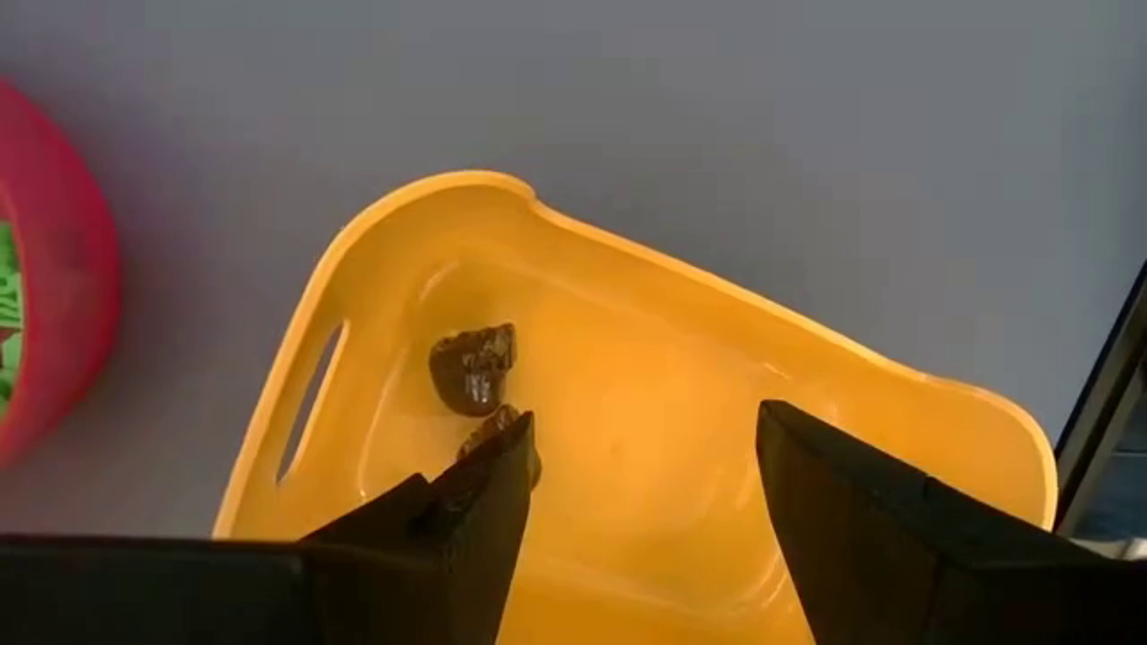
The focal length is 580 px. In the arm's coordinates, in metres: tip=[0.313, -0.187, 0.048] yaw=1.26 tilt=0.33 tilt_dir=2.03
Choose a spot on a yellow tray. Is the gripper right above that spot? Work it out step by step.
Yellow tray: pixel (658, 350)
Spot straight below the gripper: (571, 377)
Offset right in the picture ≈ 0.024 m
Offset up in the picture ≈ 0.007 m
Picture right, in the arm's axes = (cos(yaw), sin(yaw)) = (cos(1.26), sin(1.26)) = (0.306, 0.952)
Picture up, in the arm's axes = (-sin(yaw), cos(yaw)) = (-0.952, 0.306)
Move = offset right * picture right + offset up * picture up = 0.024 * (0.306, 0.952) + 0.007 * (-0.952, 0.306) = (0.001, 0.025) m
New position = tip + move = (0.313, -0.187) + (0.001, 0.025) = (0.314, -0.162) m
Length of the move = sqrt(0.001^2 + 0.025^2) = 0.025 m
Lined up (within 0.02 m)? 0.025 >= 0.02, so no
